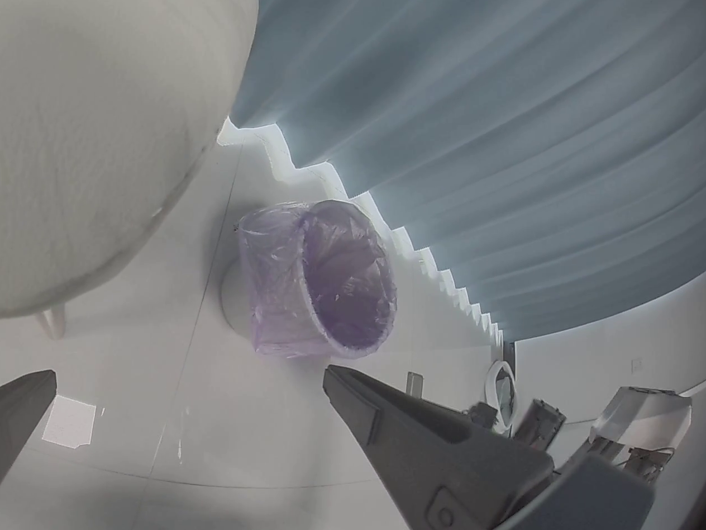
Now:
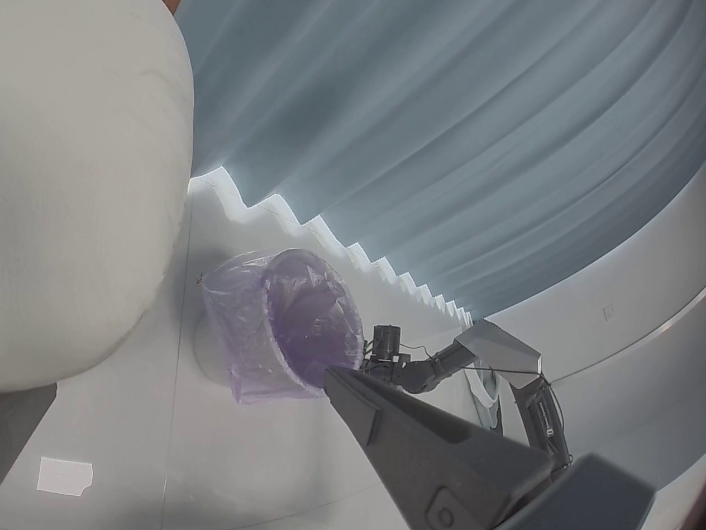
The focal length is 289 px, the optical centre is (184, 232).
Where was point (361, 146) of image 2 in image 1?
[420, 122]
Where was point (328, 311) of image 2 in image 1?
[365, 270]
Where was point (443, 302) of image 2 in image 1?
[478, 313]
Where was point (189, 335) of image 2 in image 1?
[217, 280]
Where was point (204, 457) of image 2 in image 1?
[210, 406]
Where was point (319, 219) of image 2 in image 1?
[367, 195]
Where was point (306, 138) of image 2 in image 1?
[365, 103]
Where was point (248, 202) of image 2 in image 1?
[297, 164]
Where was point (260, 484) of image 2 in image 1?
[259, 449]
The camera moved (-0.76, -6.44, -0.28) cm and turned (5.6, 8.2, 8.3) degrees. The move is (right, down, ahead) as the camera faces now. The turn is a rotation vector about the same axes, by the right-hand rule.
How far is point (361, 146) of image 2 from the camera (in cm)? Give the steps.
In image 1: (420, 122)
Lens distortion: too large to triangulate
Depth by eye ≈ 69.6 cm
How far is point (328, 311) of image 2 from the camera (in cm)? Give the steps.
In image 1: (365, 270)
Lens distortion: too large to triangulate
Depth by eye ≈ 48.8 cm
